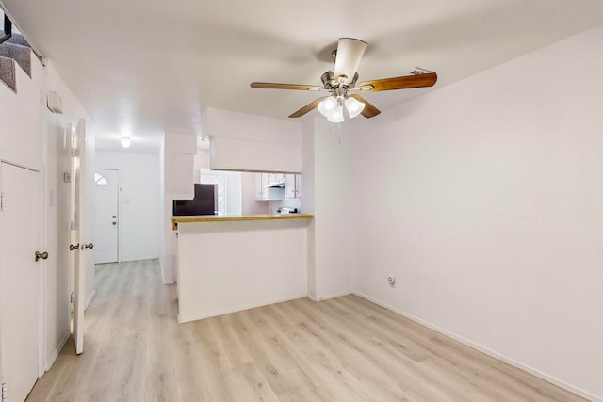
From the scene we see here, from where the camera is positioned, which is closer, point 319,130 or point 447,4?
point 447,4

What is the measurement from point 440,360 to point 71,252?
3531mm

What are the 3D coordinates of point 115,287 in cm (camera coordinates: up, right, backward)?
(-130, -280, -406)

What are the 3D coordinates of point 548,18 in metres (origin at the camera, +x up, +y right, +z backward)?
(1.11, 1.50, -1.64)

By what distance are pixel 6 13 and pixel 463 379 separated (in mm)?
3744

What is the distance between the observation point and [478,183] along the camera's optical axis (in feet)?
7.74

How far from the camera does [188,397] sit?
177cm

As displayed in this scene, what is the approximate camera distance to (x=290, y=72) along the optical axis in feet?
7.57

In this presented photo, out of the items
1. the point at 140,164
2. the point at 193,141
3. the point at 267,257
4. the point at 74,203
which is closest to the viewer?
the point at 74,203

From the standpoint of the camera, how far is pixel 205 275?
309 centimetres

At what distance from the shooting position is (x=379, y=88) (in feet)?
6.07

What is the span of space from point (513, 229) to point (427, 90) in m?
1.51

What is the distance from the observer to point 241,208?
640cm

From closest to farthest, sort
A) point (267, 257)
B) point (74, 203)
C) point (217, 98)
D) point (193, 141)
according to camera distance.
point (74, 203) < point (217, 98) < point (267, 257) < point (193, 141)

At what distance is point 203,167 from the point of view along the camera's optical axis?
6051 mm

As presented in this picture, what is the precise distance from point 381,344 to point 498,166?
1.84 m

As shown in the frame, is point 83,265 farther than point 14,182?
Yes

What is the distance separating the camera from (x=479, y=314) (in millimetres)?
2346

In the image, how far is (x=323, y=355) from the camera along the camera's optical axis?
7.45ft

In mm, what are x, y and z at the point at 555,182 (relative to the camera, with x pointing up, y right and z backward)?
(134, 1802, -1915)

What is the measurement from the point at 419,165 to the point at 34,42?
333 cm

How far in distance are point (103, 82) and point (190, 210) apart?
8.70ft

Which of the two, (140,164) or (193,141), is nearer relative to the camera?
(193,141)
